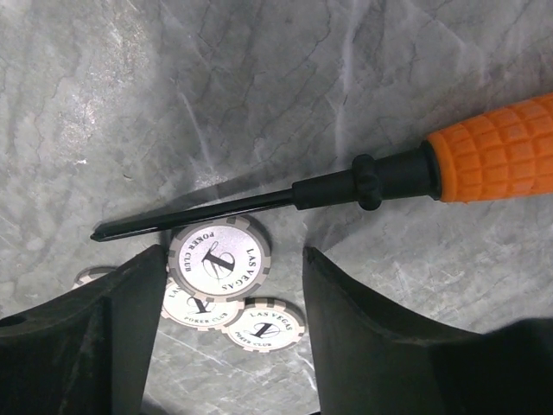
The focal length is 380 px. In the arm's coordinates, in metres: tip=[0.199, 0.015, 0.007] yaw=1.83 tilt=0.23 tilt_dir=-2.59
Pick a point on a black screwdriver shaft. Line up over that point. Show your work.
Black screwdriver shaft: pixel (117, 229)
Going straight down, the gripper lands at: (232, 252)
Offset right in the image ~ -0.044 m
Offset up in the image ~ 0.012 m
Image right, in the arm's axes = (cos(yaw), sin(yaw)) = (cos(1.83), sin(1.83)) = (-0.256, 0.967)
Image up, in the arm's axes = (-sin(yaw), cos(yaw)) = (-0.967, -0.256)
Move = offset right * image right + offset up * image up = -0.044 * (-0.256, 0.967) + 0.012 * (-0.967, -0.256) = (0.000, -0.046) m
Target = tip + move = (0.199, 0.015) + (0.000, -0.046) = (0.199, -0.031) m
Distance to move = sqrt(0.000**2 + (-0.046)**2) = 0.046 m
Lined up already (within 0.02 m)? 0.046 >= 0.02, so no
